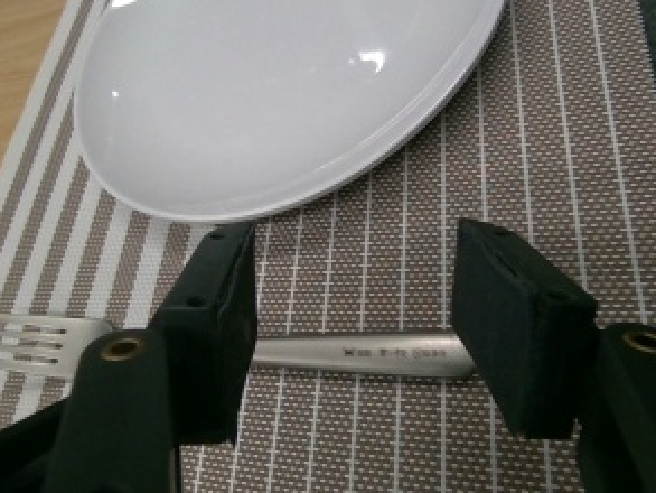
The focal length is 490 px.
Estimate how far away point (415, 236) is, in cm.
16.1
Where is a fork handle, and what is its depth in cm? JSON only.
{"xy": [386, 352], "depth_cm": 14.1}
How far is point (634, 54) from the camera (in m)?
0.16
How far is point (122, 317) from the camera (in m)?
0.19
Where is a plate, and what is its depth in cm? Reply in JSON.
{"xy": [274, 66], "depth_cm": 21.4}
